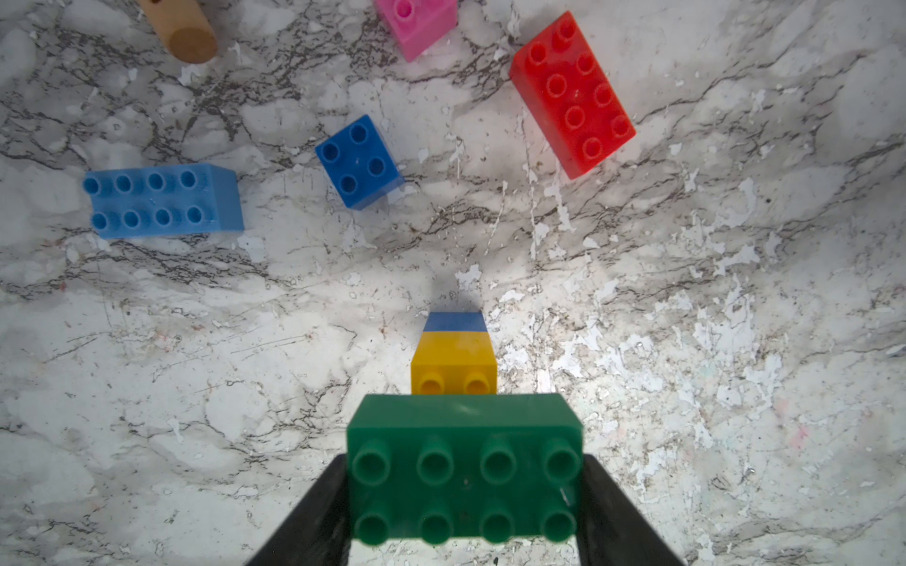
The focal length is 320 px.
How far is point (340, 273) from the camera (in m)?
0.189
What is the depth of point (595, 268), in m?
0.188
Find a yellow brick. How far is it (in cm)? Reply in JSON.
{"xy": [454, 362], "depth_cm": 12.0}
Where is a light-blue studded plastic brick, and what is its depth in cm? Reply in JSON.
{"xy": [174, 199], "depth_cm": 16.5}
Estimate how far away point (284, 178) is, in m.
0.181
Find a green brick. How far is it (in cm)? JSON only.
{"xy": [464, 464], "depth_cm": 8.0}
